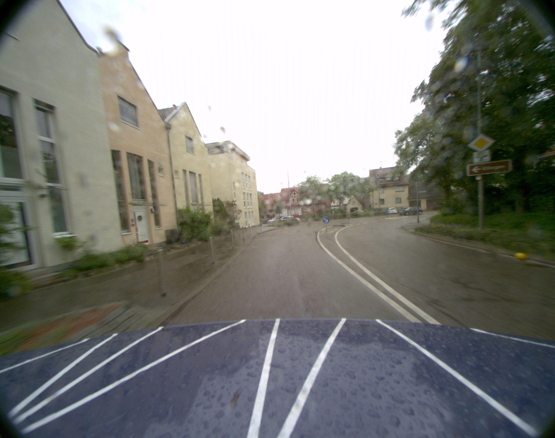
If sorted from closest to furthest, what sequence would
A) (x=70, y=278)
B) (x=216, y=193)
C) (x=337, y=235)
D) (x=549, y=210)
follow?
1. (x=70, y=278)
2. (x=549, y=210)
3. (x=337, y=235)
4. (x=216, y=193)

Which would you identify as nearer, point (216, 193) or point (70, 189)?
point (70, 189)

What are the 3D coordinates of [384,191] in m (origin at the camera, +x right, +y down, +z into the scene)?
(27.14, -7.57, 50.16)

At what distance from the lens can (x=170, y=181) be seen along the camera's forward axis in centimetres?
1277

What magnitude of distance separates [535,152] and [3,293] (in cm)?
1781

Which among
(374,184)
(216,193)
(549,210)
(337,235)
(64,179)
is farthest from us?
(374,184)

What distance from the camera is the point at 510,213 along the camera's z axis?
35.2 feet

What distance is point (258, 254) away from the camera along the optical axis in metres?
8.98

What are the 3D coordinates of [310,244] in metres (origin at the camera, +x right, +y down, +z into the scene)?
(1.84, 1.36, 11.14)

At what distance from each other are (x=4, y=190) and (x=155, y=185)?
6580mm

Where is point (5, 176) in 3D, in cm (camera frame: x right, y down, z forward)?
(-837, -137, 597)

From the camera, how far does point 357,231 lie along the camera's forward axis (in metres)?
17.5

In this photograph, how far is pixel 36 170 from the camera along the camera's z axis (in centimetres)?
554

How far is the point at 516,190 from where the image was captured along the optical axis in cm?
987

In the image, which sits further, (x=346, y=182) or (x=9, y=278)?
(x=346, y=182)

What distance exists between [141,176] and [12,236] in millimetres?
6310

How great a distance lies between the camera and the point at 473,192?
12.2 m

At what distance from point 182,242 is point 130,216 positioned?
12.5 feet

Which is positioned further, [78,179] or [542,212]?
[542,212]

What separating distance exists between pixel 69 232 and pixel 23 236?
2060 mm

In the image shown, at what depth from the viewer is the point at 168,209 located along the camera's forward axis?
12.4 meters

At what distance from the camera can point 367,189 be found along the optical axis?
41354 mm

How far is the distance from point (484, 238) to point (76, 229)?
14452 mm
